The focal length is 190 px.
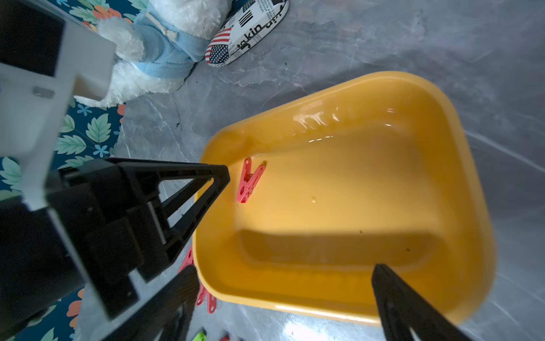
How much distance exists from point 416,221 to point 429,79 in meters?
0.13

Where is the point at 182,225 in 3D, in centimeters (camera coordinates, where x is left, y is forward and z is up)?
(7.0, 13.7, -3.9)

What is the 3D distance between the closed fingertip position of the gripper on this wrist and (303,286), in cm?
10.7

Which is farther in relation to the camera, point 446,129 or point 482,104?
point 482,104

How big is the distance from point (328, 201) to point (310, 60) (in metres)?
0.18

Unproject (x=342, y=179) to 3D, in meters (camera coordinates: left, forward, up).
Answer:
(-0.068, 0.206, -0.013)

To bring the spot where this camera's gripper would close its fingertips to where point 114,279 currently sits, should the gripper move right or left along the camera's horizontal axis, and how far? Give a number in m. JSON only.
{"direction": "left", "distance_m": 0.080}

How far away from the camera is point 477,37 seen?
0.18 metres

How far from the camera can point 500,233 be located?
148 millimetres

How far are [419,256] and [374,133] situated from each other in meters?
0.11

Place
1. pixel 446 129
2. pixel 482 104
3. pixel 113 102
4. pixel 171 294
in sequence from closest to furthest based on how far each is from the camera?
pixel 171 294 < pixel 446 129 < pixel 482 104 < pixel 113 102

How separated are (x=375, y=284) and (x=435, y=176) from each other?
4.76 inches

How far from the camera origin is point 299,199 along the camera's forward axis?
0.23m

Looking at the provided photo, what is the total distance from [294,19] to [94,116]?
566 mm

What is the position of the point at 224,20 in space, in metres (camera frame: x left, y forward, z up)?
(0.097, 0.332, 0.238)

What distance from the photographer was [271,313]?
0.721ft

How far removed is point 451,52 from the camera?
185mm

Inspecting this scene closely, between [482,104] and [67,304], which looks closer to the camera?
[482,104]

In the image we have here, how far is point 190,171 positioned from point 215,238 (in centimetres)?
11.0

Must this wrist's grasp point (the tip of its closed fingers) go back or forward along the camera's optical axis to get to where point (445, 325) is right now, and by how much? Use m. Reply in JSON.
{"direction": "back", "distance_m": 0.038}

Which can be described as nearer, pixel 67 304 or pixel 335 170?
pixel 335 170

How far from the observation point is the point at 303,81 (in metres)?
0.26

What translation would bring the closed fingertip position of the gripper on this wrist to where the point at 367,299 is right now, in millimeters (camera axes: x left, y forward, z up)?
(-69, 55, -47)

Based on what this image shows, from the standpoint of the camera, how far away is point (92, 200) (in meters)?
0.09

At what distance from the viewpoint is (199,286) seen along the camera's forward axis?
10.8cm

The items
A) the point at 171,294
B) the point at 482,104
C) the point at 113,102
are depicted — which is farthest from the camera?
the point at 113,102

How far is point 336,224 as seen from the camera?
20.1cm
